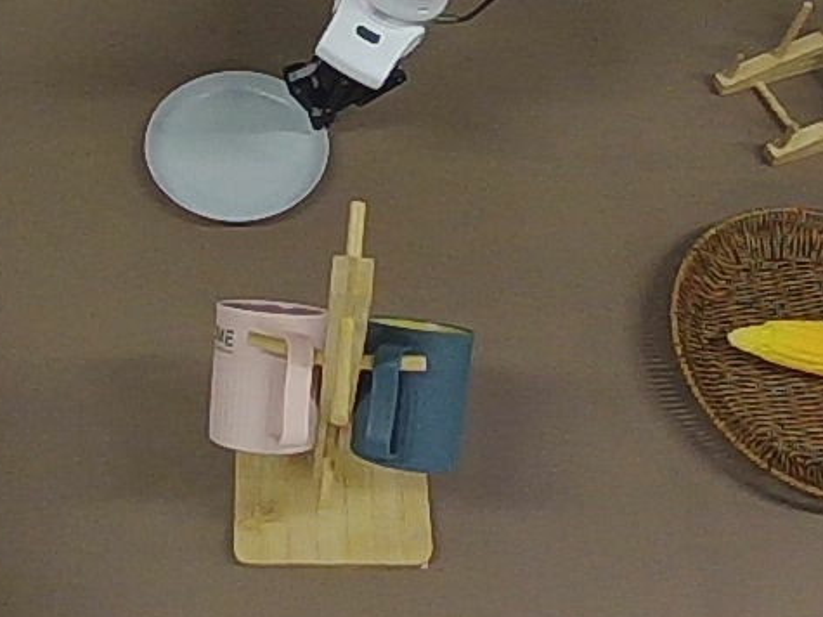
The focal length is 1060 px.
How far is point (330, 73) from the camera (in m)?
0.997
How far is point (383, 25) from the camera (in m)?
0.900
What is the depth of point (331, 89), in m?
1.021
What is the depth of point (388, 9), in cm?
88.7
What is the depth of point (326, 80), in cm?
100.8
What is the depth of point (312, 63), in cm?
100.4
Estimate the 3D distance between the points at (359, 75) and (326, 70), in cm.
10.3
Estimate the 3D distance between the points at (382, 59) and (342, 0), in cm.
6.3
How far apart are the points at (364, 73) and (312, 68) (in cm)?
12.1
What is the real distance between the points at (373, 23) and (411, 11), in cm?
3.5
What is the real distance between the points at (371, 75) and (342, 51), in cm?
3.2
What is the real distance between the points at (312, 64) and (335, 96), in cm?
4.3
